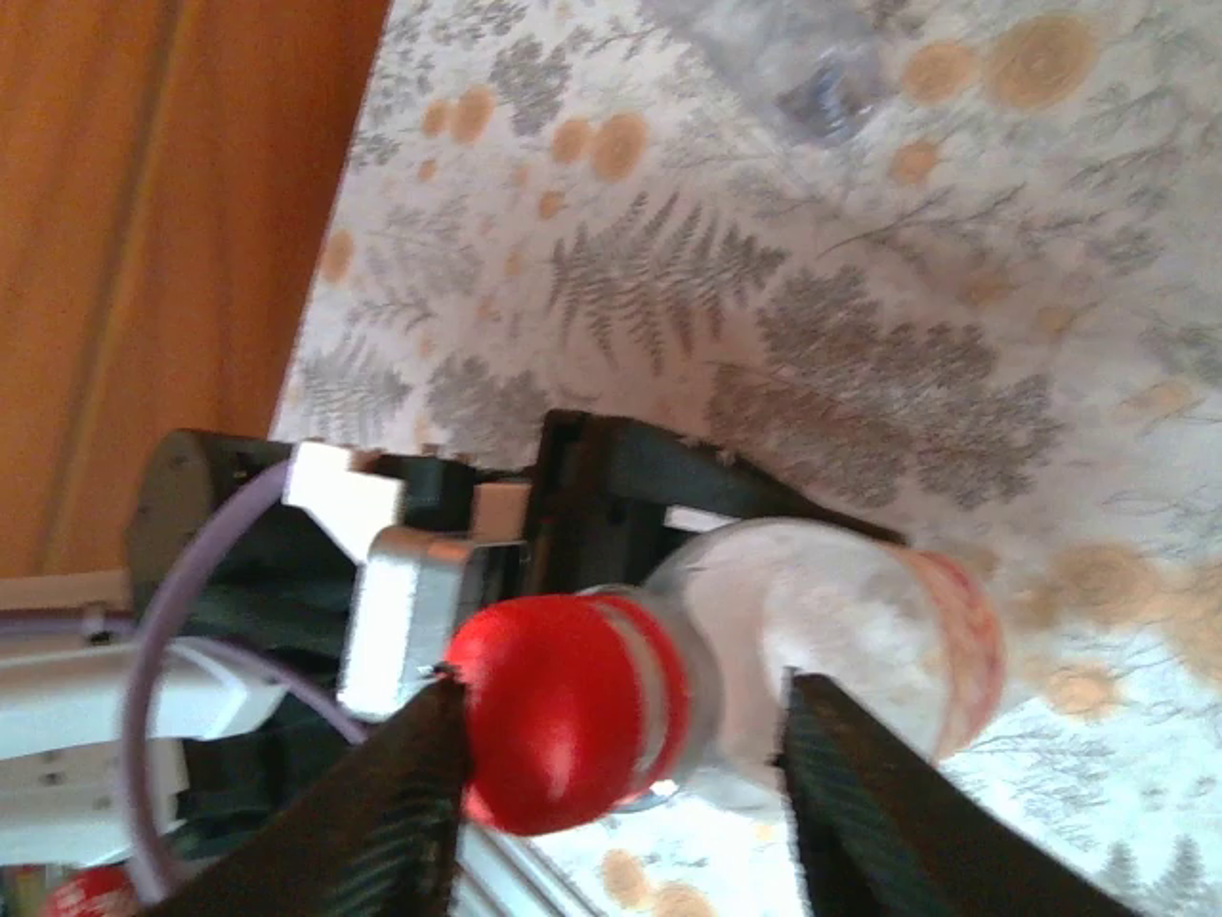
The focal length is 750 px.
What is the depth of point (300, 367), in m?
0.628
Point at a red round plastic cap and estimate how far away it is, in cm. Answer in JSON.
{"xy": [545, 667], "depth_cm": 9.3}
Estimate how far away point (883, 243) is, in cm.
32.4
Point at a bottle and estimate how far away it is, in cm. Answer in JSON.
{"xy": [799, 58], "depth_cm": 35.8}
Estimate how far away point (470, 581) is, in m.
0.161
